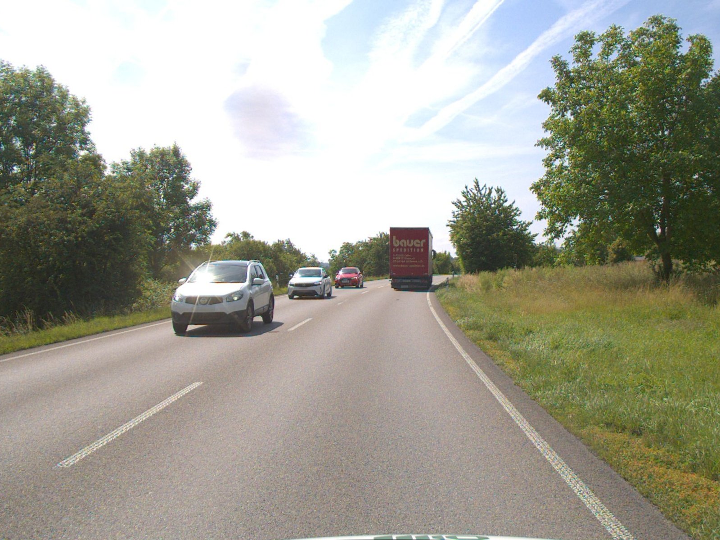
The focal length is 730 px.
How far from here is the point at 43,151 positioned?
31609 mm

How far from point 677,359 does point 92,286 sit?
773 inches

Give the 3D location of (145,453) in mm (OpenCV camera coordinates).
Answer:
(-1779, 1452, 6132)

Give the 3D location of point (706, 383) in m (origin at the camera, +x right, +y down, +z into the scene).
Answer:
(4.03, 1.26, 8.29)

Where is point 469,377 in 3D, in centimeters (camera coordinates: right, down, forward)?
(154, 145, 1019)

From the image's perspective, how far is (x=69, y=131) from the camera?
115ft

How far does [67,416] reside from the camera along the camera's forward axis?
7.64m

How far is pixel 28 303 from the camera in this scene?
2414 cm

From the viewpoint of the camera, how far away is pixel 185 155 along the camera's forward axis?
169 feet

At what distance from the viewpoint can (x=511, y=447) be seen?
611 cm

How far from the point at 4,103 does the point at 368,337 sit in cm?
2365

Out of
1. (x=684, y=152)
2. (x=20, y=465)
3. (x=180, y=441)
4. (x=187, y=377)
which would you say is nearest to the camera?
(x=20, y=465)

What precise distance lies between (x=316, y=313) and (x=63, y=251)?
8.53 metres

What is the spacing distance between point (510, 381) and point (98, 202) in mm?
18571

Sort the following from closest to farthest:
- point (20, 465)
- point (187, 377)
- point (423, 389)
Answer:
point (20, 465) → point (423, 389) → point (187, 377)

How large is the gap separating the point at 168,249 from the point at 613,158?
3291 cm

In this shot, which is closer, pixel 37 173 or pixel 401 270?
pixel 37 173

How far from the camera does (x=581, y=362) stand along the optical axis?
1057cm

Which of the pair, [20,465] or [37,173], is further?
[37,173]

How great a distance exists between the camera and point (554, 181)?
98.5ft

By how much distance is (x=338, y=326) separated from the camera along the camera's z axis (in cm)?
1908

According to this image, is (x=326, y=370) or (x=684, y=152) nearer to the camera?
(x=326, y=370)

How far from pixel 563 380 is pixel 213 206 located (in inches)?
1785
